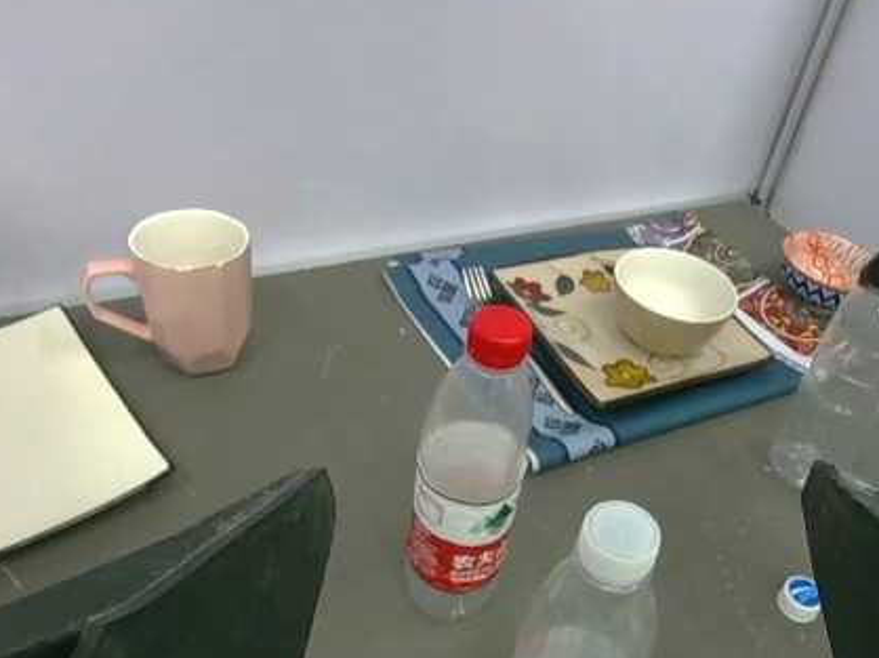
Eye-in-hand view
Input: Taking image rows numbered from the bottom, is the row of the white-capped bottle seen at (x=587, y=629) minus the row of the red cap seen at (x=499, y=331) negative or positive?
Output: Negative
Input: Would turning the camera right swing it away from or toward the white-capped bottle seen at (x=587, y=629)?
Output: Toward
